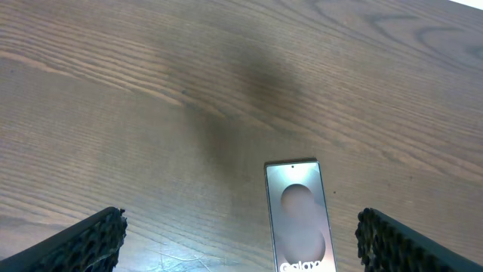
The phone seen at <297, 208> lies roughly 245 millimetres from the fingertips.
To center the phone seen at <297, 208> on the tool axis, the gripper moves 72 millimetres right and 154 millimetres down.
